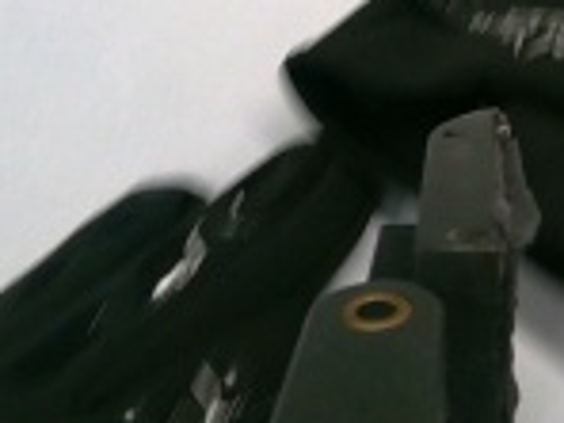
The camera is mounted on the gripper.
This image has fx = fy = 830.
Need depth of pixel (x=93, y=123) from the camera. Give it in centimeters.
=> 21.3 centimeters.
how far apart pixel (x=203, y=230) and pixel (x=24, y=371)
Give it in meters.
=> 0.041 meters.
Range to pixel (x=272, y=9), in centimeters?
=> 21.9 centimeters.
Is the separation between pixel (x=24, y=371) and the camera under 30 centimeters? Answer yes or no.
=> Yes.
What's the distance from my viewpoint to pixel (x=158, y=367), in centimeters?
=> 15.7 centimeters.
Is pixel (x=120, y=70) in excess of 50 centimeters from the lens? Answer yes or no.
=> No.
